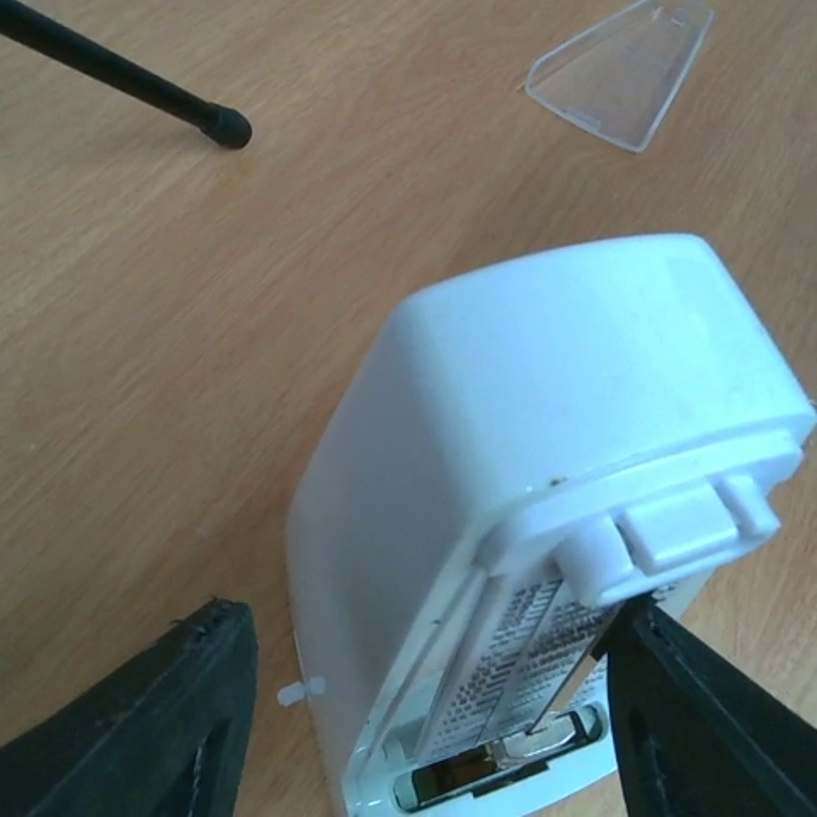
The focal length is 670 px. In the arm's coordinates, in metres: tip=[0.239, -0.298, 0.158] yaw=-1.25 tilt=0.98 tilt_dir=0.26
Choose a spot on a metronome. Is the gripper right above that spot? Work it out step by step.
Metronome: at (552, 411)
Where the gripper would land: (431, 639)
Offset right in the image ≈ 0.006 m
Offset up in the image ≈ 0.012 m
Image right, in the arm's axes = (cos(yaw), sin(yaw)) = (cos(-1.25), sin(-1.25)) = (0.315, -0.949)
Image up, in the arm's axes = (-sin(yaw), cos(yaw)) = (0.949, 0.315)
Move = offset right × image right + offset up × image up = 0.006 × (0.315, -0.949) + 0.012 × (0.949, 0.315) = (0.013, -0.002) m
Target = tip + move = (0.239, -0.298) + (0.013, -0.002) = (0.252, -0.300) m
Length of the move = √(0.013² + (-0.002)²) = 0.013 m
Lined up (within 0.02 m)? 0.013 < 0.02, so yes
